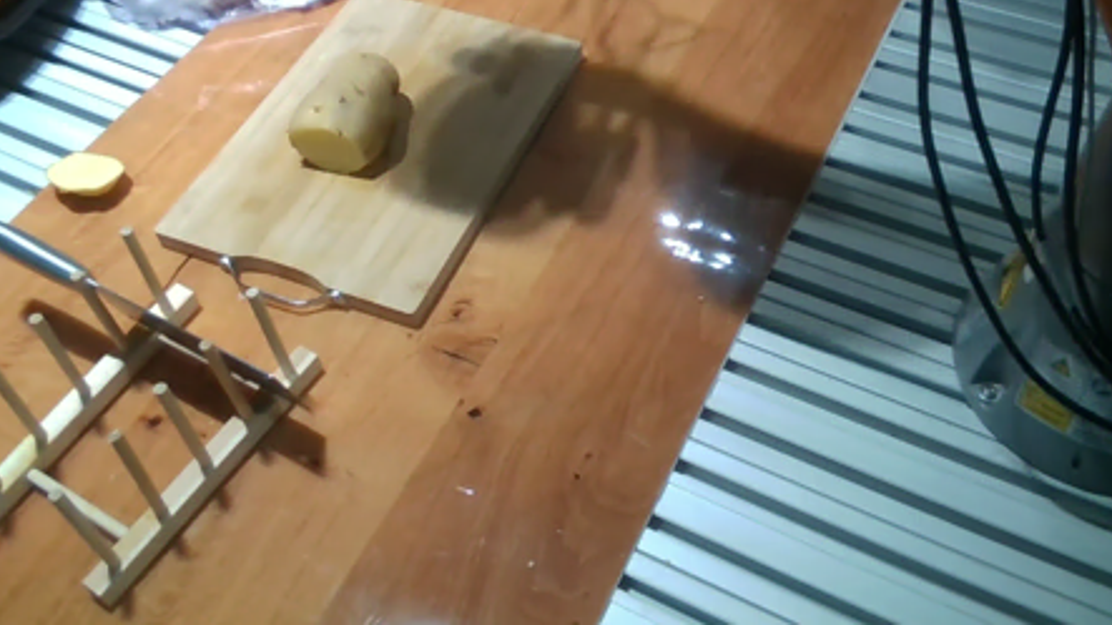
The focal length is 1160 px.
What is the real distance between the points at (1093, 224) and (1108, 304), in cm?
4.7
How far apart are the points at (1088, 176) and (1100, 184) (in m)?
0.010
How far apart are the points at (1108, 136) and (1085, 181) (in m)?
0.030
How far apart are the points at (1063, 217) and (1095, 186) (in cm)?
2.7
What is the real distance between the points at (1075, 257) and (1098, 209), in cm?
3.1
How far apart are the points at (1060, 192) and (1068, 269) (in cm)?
4.8
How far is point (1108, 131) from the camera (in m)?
0.686
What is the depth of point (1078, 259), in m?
0.684
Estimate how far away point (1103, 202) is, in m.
0.677
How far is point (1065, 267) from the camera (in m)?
0.694
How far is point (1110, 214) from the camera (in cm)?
67.2
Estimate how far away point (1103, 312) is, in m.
0.680
